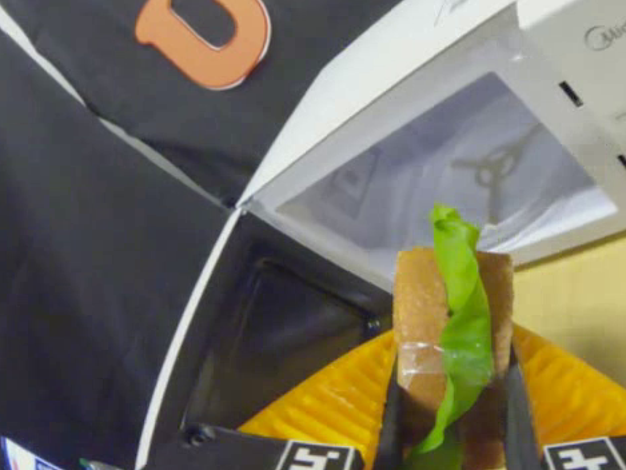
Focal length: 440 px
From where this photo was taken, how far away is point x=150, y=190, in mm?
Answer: Approx. 774 mm.
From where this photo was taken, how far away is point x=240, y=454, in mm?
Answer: Approx. 79 mm.
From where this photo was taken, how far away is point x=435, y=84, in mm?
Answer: Approx. 235 mm.
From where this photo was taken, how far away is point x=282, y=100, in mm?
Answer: Approx. 834 mm.
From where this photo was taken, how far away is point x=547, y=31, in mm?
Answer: Approx. 158 mm.
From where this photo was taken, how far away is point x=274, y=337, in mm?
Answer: Approx. 395 mm.
